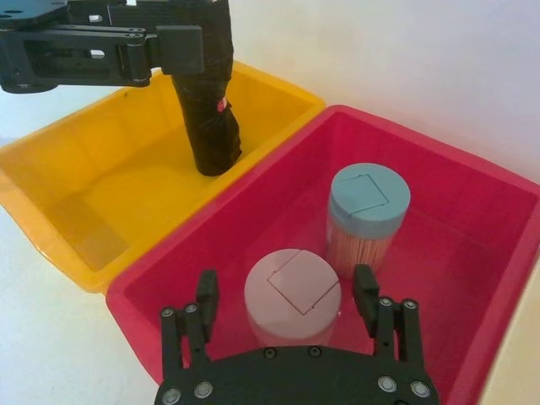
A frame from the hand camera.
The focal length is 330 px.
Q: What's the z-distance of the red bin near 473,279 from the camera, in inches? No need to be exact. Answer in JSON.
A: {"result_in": 11}
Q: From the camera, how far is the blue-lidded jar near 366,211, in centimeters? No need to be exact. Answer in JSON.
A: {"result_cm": 21}
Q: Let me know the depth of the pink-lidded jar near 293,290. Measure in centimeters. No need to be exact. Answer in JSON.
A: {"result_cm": 17}
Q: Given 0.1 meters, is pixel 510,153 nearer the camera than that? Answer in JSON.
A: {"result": false}
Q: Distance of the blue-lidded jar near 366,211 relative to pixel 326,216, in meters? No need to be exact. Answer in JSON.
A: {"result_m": 0.11}
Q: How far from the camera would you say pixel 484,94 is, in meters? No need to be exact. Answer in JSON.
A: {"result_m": 0.27}
